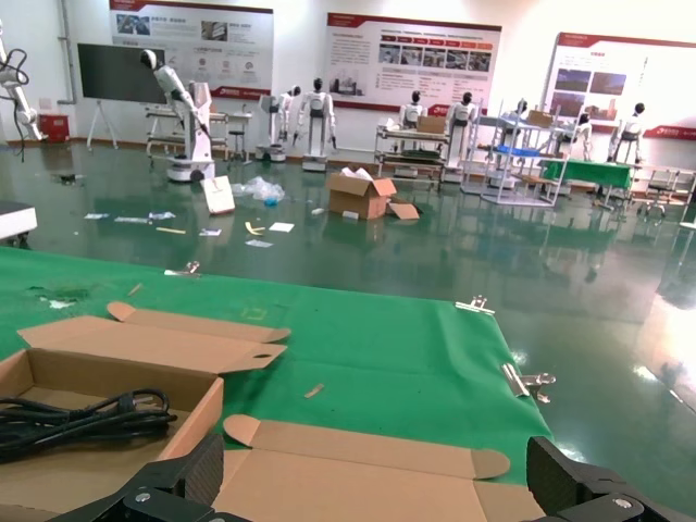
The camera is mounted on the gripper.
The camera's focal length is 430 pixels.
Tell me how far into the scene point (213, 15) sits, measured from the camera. 19.1ft
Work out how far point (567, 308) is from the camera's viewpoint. 9.0ft
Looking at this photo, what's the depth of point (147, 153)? 20.9ft
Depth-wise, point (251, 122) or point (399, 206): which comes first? point (399, 206)
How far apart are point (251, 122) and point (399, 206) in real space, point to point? 9.9ft
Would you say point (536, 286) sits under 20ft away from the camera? yes
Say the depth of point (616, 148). 18.9ft
